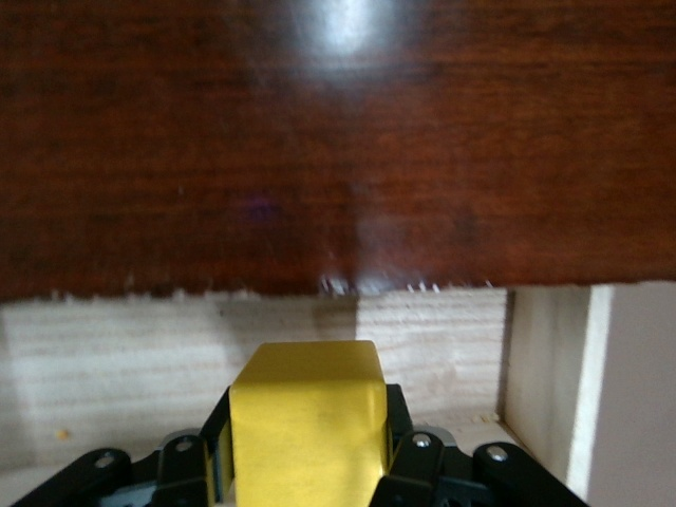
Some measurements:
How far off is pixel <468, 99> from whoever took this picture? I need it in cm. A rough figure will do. 10
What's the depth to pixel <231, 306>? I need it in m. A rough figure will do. 0.19
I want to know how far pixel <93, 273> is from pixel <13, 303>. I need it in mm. 20
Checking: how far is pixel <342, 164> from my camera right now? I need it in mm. 99
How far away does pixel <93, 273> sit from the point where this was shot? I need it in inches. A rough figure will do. 4
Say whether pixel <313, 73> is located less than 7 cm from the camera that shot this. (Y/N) N
